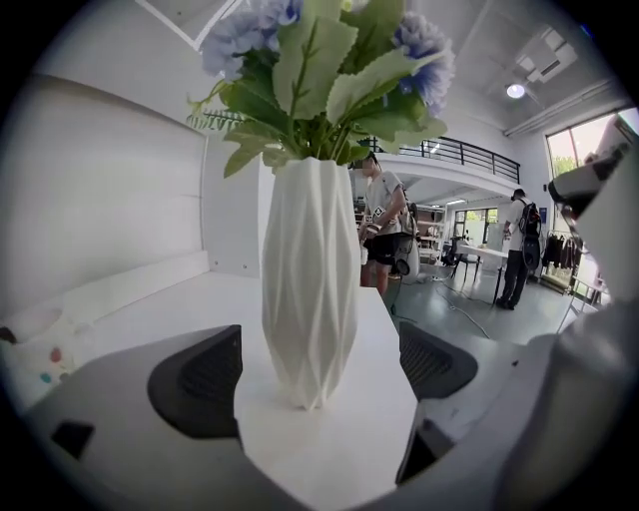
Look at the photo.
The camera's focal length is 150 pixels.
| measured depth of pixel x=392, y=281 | 2.73 m. |
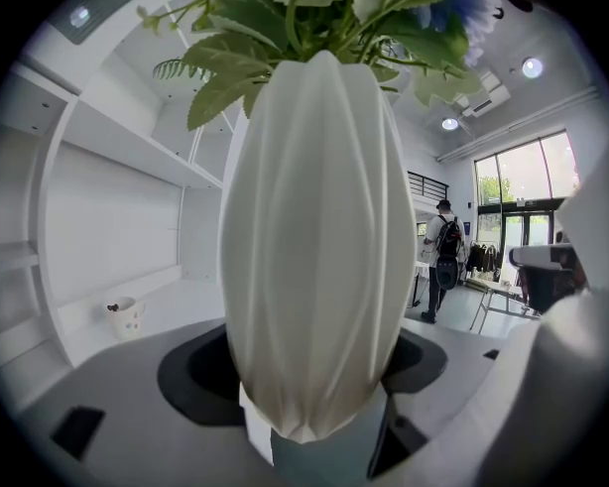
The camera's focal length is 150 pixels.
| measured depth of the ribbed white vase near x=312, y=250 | 0.06 m. |
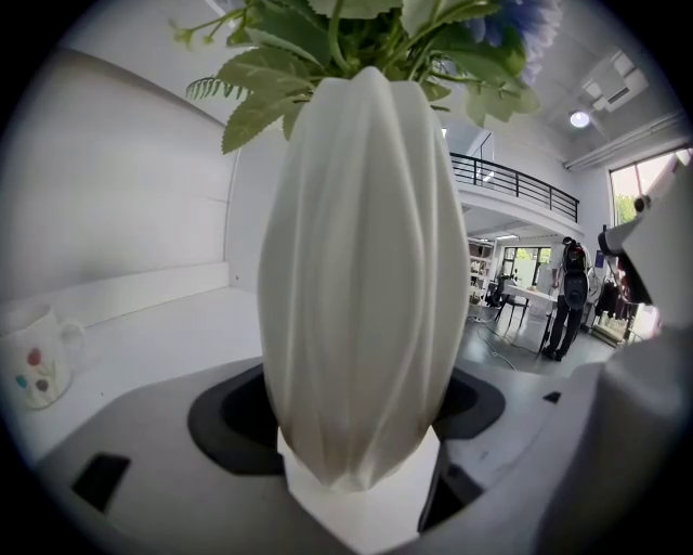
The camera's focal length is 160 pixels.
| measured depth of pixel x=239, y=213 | 0.41 m. |
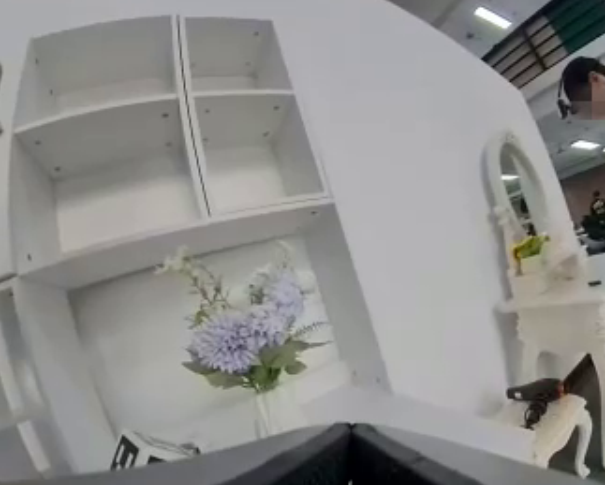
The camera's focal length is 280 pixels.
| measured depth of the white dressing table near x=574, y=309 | 0.72 m. |
